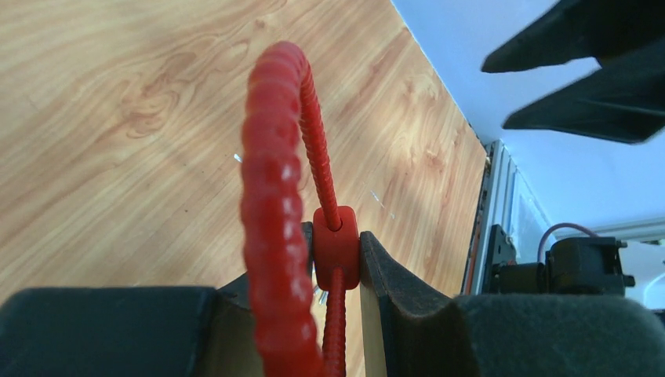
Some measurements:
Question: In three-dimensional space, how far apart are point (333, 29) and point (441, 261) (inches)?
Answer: Approx. 11.6 inches

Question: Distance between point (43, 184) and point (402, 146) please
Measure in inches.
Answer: Approx. 13.2 inches

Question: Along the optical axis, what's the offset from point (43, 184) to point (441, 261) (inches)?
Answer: Approx. 9.4 inches

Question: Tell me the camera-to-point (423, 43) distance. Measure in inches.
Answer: Approx. 23.6 inches

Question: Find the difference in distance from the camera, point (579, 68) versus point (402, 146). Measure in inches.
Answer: Approx. 4.9 inches

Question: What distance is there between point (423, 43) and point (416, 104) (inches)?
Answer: Approx. 8.0 inches

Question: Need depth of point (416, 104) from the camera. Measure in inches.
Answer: Approx. 18.2 inches

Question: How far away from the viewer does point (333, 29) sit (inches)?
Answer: Approx. 14.7 inches

